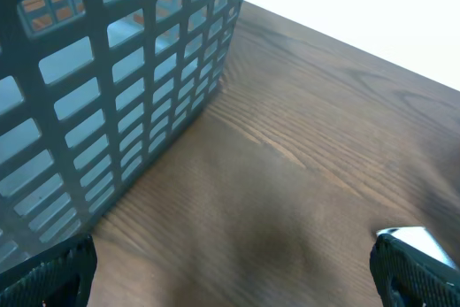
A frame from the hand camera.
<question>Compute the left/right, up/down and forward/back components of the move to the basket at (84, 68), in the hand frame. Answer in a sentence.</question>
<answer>It's 67 mm left, 47 mm up and 64 mm forward.</answer>
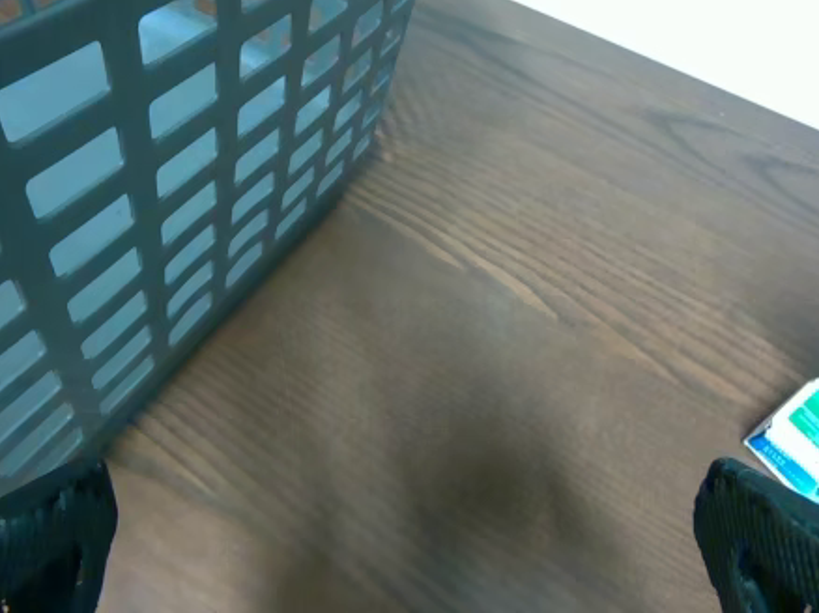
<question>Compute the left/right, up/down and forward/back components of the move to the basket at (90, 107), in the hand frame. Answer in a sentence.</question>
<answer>It's 67 mm left, 48 mm up and 64 mm forward.</answer>
